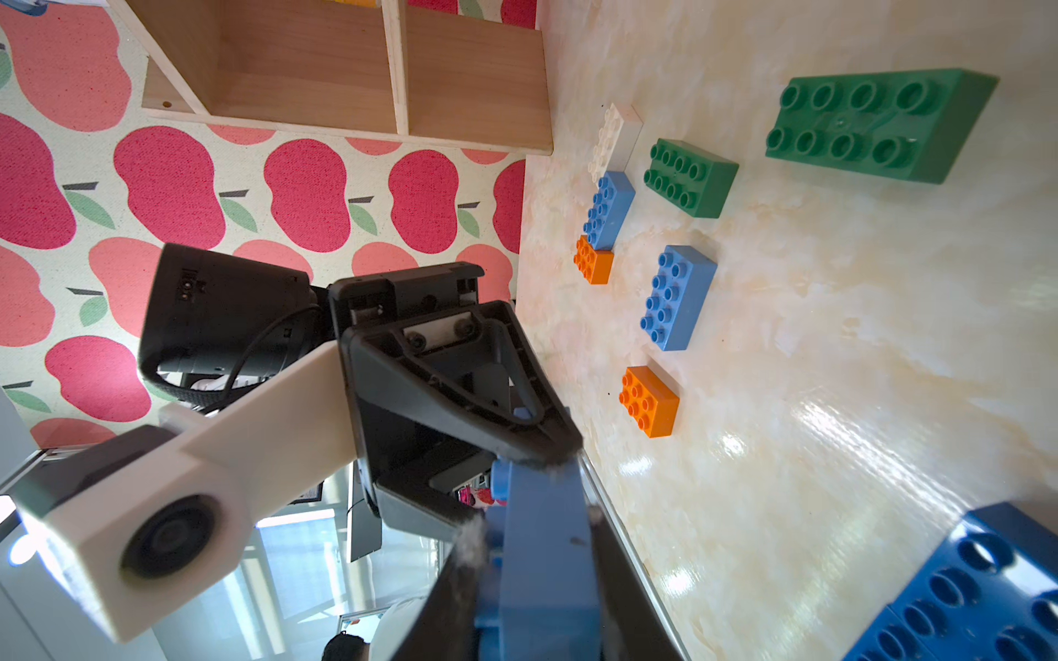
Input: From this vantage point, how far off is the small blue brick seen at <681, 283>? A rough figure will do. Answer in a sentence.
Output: The estimated depth of the small blue brick seen at <681, 283> from the camera is 24 cm.
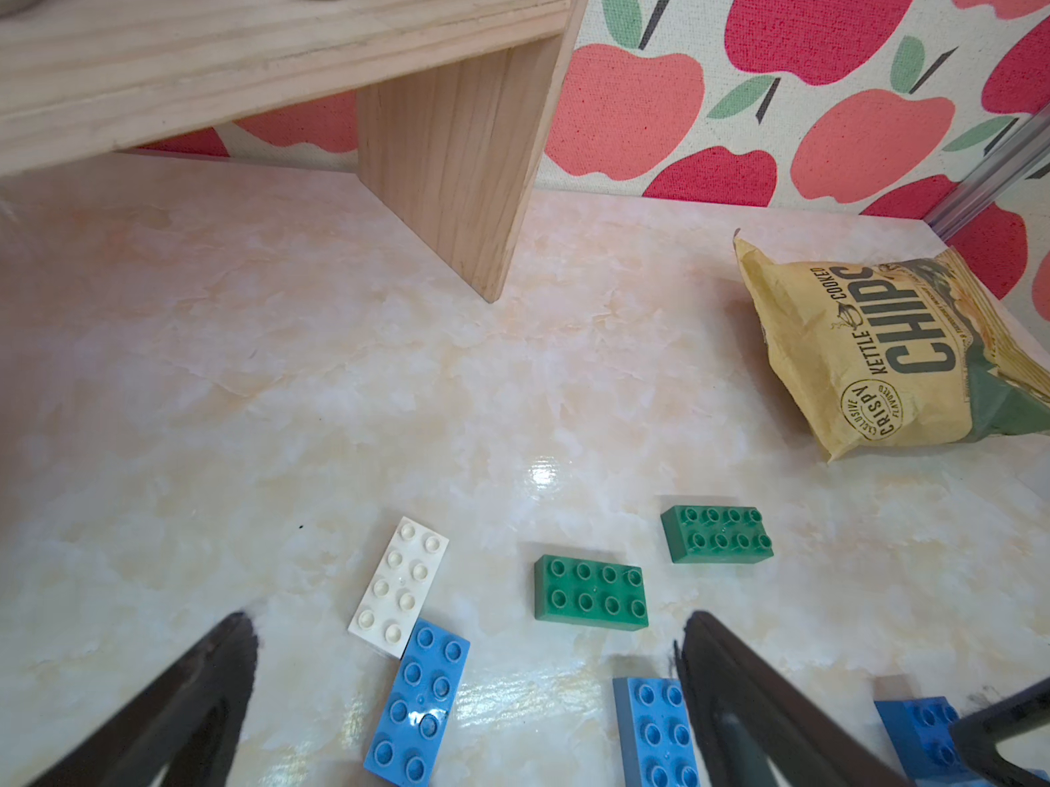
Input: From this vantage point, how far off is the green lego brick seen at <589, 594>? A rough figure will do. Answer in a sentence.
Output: The estimated depth of the green lego brick seen at <589, 594> from the camera is 26 cm.
